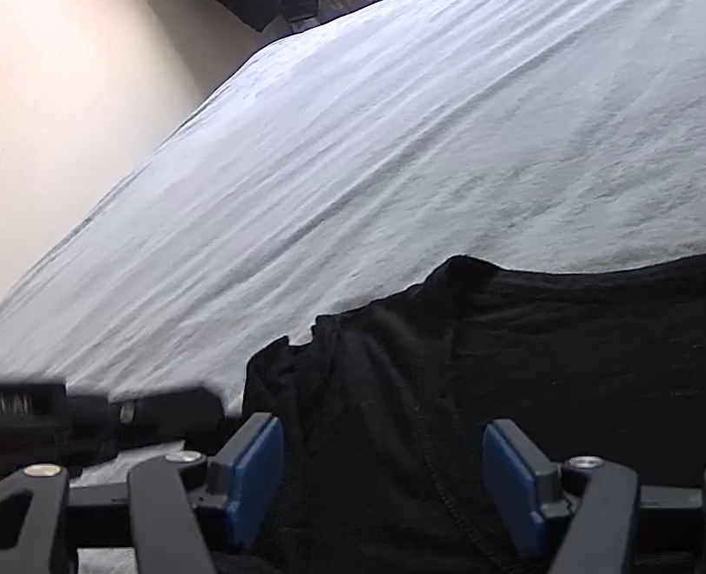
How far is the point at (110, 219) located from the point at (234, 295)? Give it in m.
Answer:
It's about 0.722 m.
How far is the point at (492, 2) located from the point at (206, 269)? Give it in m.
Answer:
It's about 0.465 m.
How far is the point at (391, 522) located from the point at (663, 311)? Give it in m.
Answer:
It's about 0.112 m.
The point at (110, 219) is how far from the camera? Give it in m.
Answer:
About 1.071 m.
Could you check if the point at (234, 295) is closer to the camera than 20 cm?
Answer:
no
